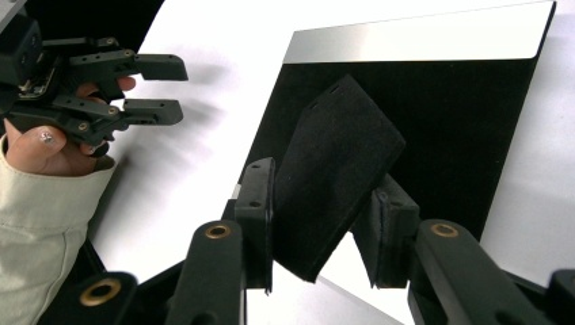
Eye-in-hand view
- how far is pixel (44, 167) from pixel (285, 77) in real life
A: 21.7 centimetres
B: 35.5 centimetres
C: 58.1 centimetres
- A
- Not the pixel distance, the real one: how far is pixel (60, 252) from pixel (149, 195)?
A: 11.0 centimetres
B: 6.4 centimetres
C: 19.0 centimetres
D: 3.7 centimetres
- A
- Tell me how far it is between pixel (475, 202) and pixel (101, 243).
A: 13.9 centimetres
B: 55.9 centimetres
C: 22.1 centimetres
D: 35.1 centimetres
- D
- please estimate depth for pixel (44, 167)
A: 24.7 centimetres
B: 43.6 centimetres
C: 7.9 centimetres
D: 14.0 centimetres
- A
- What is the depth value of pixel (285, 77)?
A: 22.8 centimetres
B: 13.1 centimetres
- A
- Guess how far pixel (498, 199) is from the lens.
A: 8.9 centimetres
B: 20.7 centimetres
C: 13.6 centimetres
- C
